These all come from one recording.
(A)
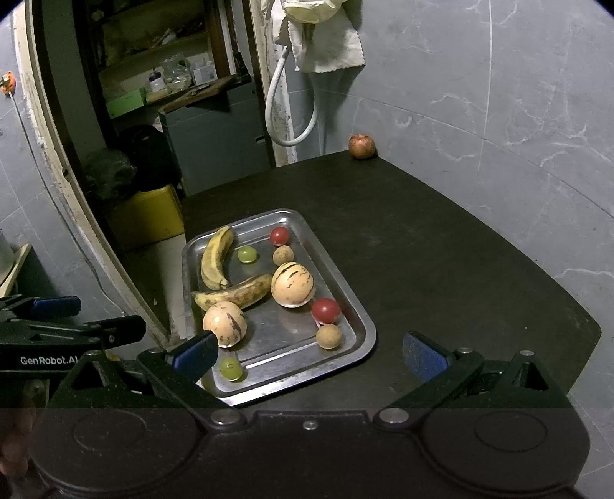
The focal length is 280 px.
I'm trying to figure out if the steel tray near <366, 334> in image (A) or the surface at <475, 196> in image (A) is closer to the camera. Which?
the steel tray near <366, 334> in image (A)

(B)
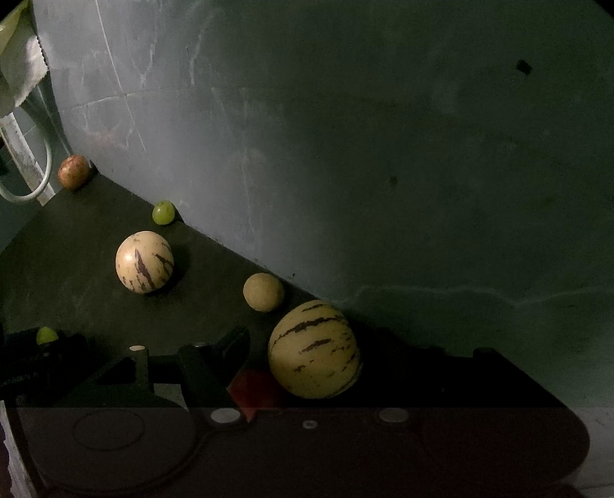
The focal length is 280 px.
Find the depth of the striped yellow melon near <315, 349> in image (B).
around 5.2 in

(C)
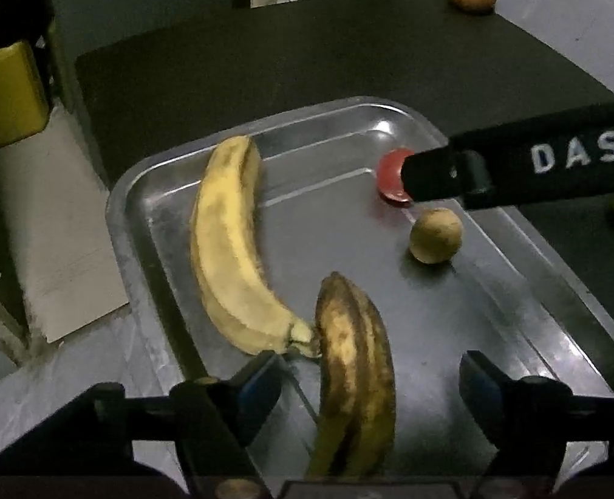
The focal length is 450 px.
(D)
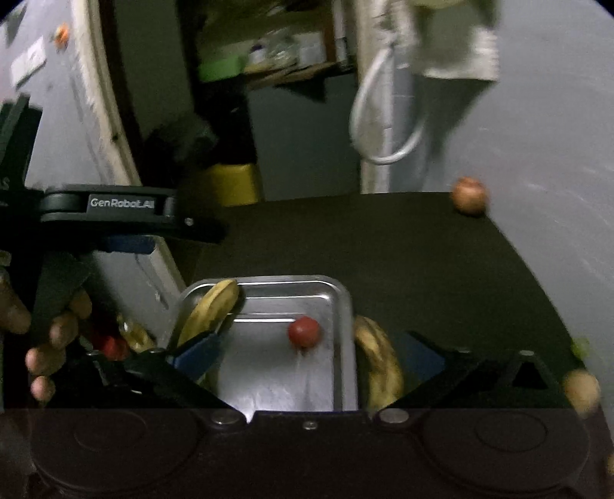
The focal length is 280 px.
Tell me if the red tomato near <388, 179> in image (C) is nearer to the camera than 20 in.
yes

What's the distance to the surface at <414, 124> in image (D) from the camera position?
around 25.0 in

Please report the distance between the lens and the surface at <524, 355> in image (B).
around 4.9 in

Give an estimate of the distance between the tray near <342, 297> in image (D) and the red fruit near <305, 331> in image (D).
around 2.4 in

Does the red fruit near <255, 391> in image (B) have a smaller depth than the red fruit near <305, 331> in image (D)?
yes

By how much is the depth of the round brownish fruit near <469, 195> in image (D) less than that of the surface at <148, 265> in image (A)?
47.6 in

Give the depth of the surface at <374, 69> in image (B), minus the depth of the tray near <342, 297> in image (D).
-9.1 in

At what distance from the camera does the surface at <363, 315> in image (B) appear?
around 7.8 in

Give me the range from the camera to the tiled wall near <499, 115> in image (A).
around 13.0 in

